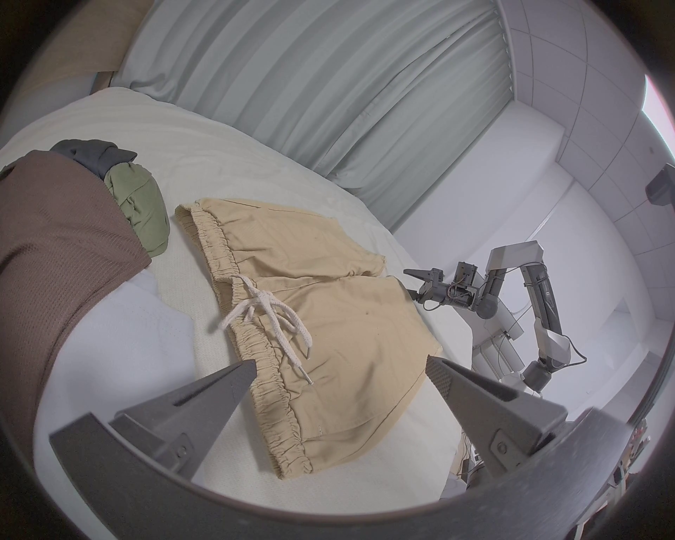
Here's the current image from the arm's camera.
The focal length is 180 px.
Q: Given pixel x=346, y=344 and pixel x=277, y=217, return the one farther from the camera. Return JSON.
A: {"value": "pixel x=277, y=217"}
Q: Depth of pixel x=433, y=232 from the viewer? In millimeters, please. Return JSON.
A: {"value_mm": 2022}
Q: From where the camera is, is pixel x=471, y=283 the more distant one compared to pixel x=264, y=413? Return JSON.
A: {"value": true}
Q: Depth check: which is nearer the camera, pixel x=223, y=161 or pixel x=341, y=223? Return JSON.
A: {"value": "pixel x=223, y=161"}
